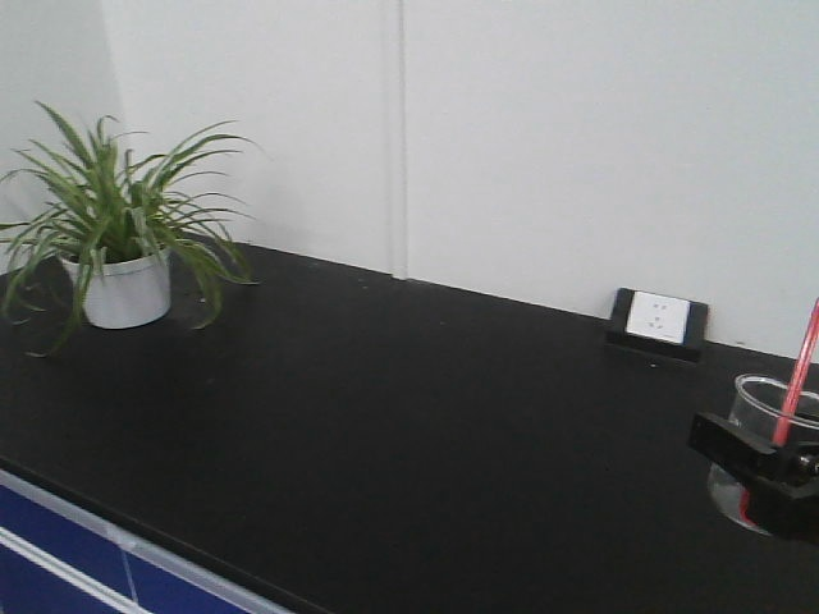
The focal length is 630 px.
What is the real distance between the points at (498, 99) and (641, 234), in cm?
34.0
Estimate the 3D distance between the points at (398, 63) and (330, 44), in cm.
15.7
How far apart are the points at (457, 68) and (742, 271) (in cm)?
58.8
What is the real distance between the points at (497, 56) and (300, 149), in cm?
46.5
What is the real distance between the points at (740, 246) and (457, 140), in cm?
51.1
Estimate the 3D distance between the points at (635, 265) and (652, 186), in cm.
14.1
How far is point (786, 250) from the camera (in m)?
0.979
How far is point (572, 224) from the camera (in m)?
1.112
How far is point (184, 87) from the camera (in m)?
1.414
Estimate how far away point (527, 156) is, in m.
1.107
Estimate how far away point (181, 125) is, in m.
1.457
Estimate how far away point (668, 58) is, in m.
0.958
